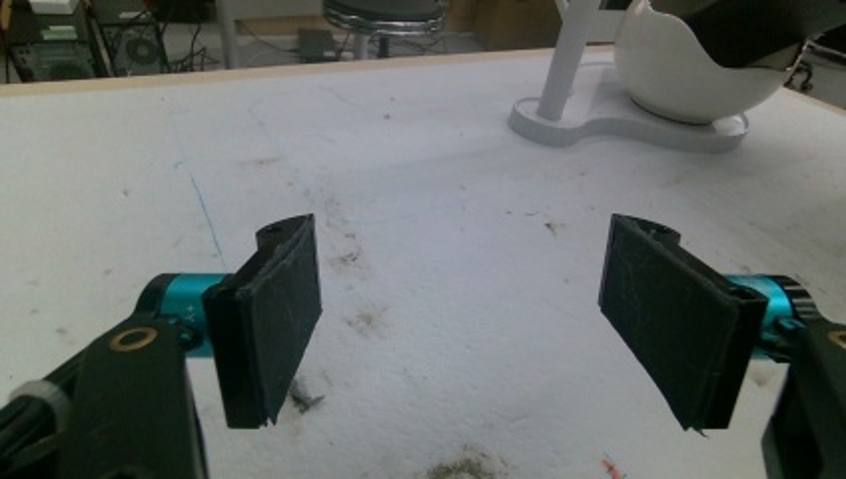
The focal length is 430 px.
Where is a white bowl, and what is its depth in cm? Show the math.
Location: (695, 92)
Opposite edges: (618, 42), (759, 103)
Span in pixels = √((759 - 618)² + (103 - 42)²) = 154 px
Real span ≈ 11.9 cm
Depth = focal length · real span / span in pixels = 430 · 11.9 / 154 = 33.2 cm
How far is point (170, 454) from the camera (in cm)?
4.7
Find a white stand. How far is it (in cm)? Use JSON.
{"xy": [603, 114], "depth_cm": 36.0}
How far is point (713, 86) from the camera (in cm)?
32.7
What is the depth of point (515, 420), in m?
0.160
